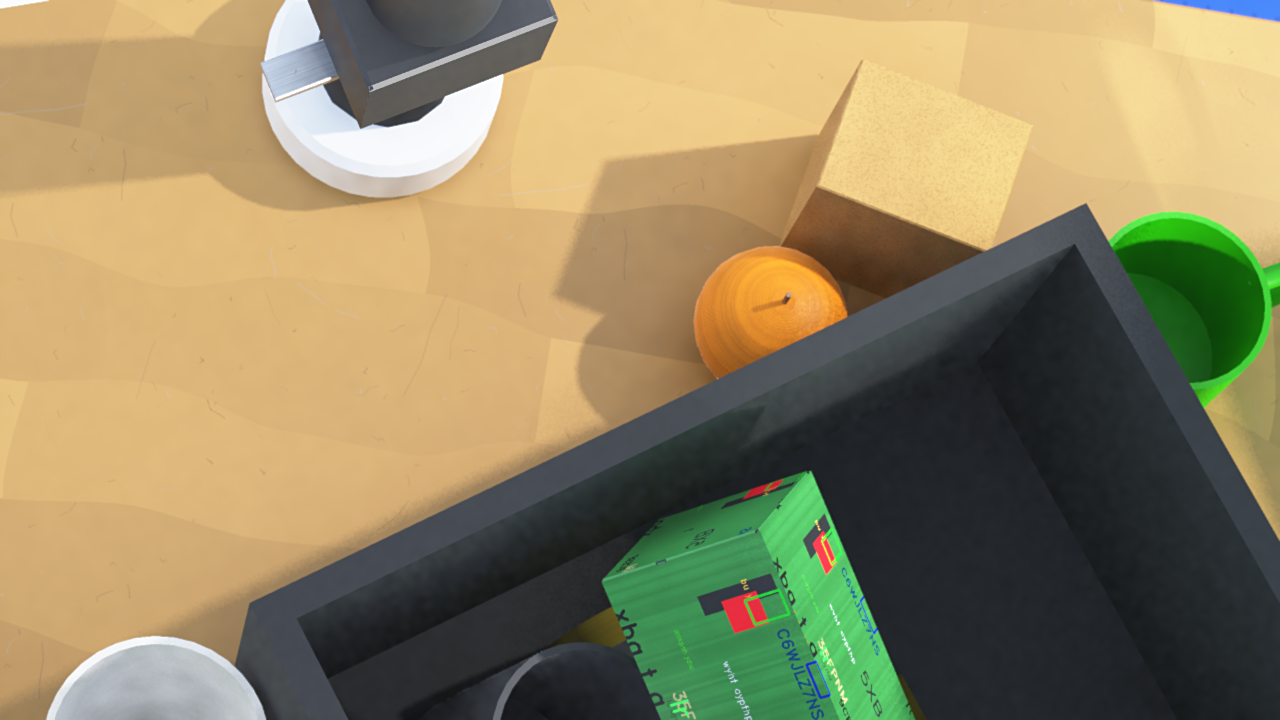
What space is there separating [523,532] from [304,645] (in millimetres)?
118

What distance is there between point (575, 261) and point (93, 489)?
237 millimetres

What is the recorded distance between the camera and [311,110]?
5.346 feet

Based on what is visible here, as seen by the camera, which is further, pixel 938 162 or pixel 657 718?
pixel 938 162

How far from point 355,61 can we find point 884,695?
42.1 centimetres

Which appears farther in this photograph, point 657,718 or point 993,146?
point 993,146

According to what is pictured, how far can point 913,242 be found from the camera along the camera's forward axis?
5.288ft

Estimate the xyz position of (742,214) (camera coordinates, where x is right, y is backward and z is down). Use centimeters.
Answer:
(4.6, -168.4, -6.6)

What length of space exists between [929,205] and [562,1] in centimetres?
21.3

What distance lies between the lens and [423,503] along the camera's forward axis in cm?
162.2

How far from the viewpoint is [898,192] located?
5.237 ft

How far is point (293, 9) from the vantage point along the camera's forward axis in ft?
5.387

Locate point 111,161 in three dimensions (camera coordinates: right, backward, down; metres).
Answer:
(-0.233, -1.646, -0.087)

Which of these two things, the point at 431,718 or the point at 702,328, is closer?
the point at 431,718

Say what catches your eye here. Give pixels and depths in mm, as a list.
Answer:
- box (903, 182): 1598 mm

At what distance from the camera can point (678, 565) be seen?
56.63 inches

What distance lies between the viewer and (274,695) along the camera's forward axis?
1.467 metres

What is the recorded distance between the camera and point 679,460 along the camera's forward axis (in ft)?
5.006
